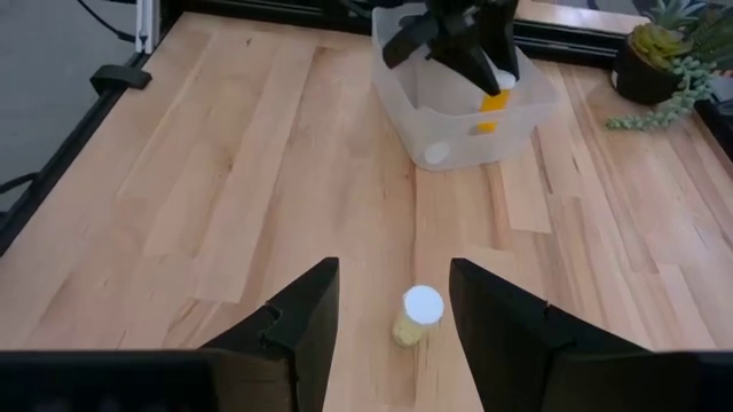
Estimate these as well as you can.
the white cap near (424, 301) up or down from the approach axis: down
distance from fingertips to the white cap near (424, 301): 0.140 metres
